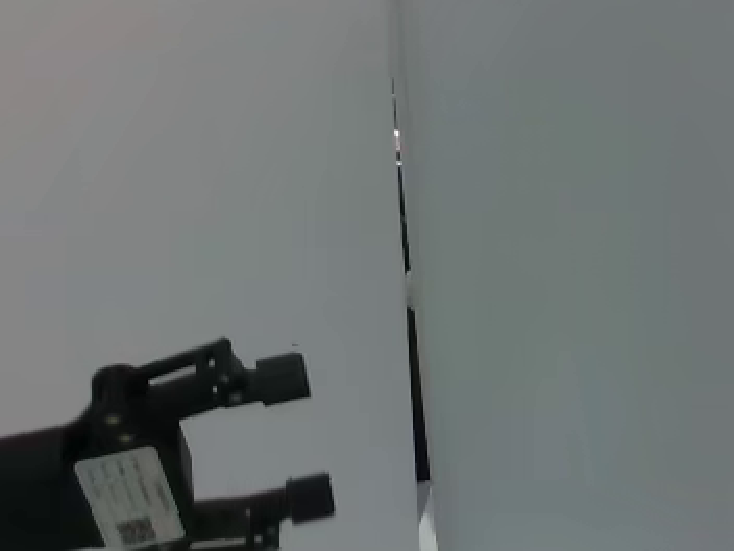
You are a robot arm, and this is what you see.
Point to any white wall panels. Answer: [634, 230]
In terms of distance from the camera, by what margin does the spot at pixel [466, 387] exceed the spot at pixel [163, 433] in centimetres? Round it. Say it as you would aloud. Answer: forty-eight centimetres
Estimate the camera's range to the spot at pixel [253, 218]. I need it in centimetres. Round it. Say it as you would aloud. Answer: ninety-three centimetres
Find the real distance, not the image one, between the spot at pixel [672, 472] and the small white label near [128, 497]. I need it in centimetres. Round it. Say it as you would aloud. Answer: forty-three centimetres
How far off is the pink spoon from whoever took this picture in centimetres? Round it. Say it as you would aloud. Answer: not in this picture
